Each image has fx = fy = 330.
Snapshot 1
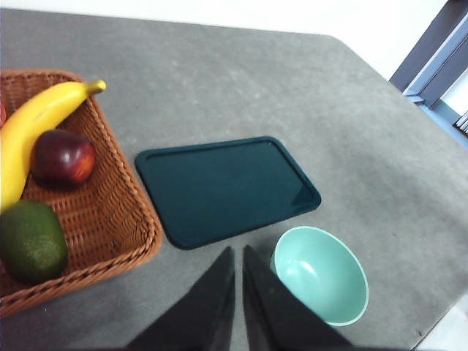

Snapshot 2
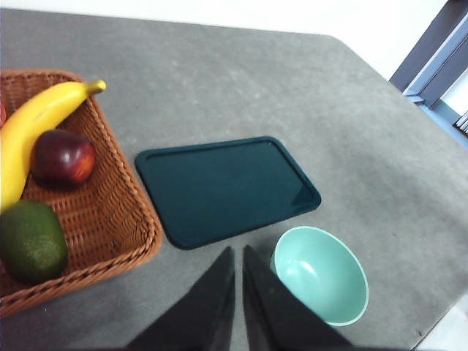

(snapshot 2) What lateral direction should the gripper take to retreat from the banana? right
